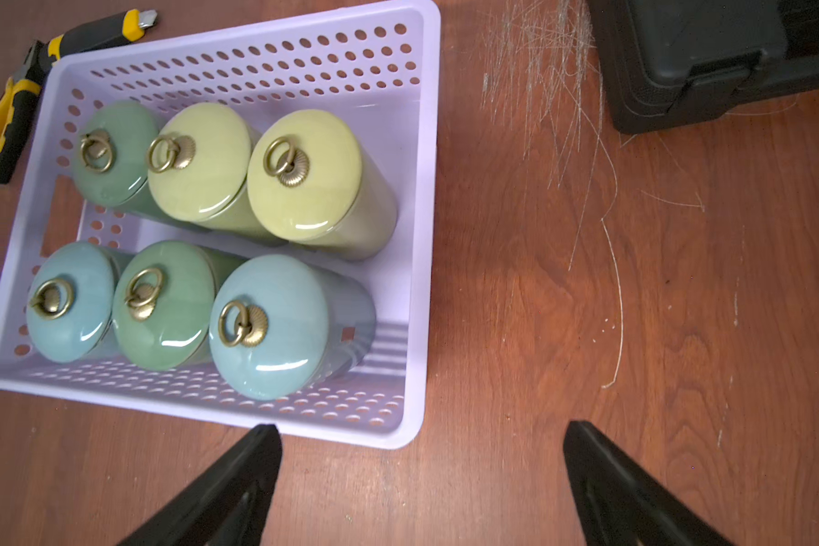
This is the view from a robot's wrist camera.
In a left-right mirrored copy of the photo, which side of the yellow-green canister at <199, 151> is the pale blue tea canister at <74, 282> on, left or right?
Right
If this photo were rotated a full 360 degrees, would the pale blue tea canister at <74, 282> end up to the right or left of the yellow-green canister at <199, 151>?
Left
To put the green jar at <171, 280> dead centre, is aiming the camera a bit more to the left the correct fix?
Yes
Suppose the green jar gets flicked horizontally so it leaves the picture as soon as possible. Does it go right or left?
Left
